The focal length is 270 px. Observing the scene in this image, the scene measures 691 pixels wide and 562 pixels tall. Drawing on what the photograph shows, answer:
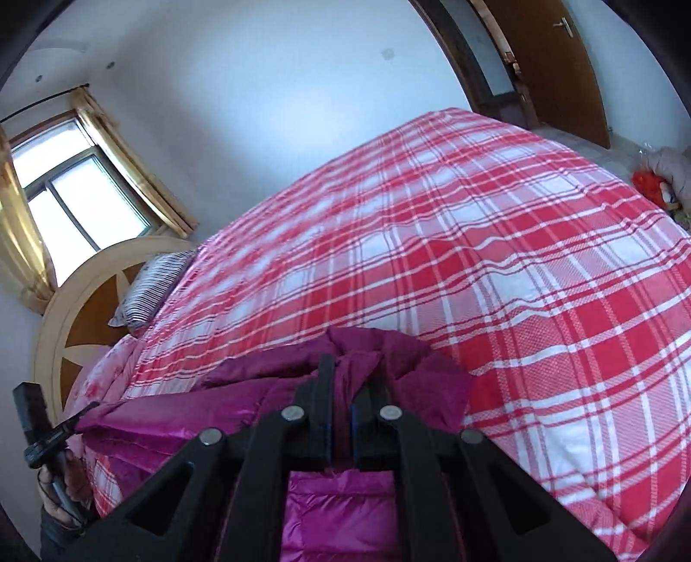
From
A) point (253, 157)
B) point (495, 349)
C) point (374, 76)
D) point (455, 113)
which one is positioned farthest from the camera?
point (253, 157)

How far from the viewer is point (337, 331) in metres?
0.31

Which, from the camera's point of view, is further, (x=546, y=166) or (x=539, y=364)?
(x=546, y=166)

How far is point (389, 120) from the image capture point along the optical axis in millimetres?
1749

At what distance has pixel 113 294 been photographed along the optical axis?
114.1 cm

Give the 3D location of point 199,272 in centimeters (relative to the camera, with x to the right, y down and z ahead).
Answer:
(-61.5, -10.4, 106.6)

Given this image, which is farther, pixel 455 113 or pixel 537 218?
pixel 455 113

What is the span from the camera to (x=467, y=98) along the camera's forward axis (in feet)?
5.00

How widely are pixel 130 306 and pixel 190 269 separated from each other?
39.7cm

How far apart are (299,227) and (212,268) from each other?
473 mm

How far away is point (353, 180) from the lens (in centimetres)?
75.6

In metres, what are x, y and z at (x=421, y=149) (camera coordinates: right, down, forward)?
(0.238, -0.413, 0.640)

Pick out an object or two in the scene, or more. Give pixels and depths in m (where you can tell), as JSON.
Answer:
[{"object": "striped pillow", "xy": [151, 281], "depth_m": 1.183}, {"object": "jacket", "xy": [258, 415]}, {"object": "round wooden headboard", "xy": [77, 311]}, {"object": "plaid cover", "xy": [475, 238], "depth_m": 0.307}, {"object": "curtained window", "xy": [77, 190]}]

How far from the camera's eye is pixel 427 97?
5.172 feet

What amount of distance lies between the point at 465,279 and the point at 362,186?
48.9 cm

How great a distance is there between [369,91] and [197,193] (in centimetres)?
181.8

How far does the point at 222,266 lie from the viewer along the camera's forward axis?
0.90 metres

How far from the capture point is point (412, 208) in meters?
0.45
